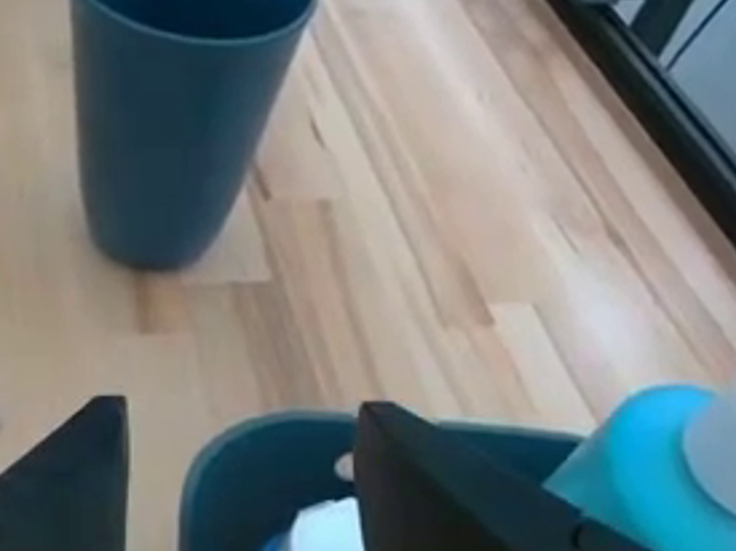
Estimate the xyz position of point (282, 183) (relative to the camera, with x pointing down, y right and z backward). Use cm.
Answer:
(-4.5, -4.3, -42.8)

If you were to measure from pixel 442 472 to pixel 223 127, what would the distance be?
0.24 metres

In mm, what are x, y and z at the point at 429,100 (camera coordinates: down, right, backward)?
(-97, 31, -513)

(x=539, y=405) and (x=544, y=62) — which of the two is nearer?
(x=539, y=405)

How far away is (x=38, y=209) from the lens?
0.37m

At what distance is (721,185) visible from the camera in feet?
1.67

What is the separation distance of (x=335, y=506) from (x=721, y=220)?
36.2cm

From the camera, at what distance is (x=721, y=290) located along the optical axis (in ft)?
1.54

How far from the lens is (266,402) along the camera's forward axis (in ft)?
1.11

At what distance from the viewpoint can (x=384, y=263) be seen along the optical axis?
41.1 centimetres

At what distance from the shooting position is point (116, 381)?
0.32 meters

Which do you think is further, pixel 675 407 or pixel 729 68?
pixel 729 68

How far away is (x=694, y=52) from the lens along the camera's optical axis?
2.61 metres

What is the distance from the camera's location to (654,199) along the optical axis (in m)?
0.51

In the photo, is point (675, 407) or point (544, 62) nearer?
point (675, 407)

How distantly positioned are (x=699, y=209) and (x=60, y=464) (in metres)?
0.48

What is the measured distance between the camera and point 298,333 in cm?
36.7

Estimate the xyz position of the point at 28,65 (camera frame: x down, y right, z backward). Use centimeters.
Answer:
(-11.1, -17.6, -43.4)

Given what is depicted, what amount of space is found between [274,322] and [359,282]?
0.05m

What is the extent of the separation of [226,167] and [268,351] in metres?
0.08

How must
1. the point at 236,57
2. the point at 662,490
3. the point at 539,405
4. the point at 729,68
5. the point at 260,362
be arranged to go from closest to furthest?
the point at 662,490 → the point at 236,57 → the point at 260,362 → the point at 539,405 → the point at 729,68

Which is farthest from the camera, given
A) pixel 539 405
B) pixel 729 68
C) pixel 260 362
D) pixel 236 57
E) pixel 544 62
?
pixel 729 68

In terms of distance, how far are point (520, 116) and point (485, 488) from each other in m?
0.46
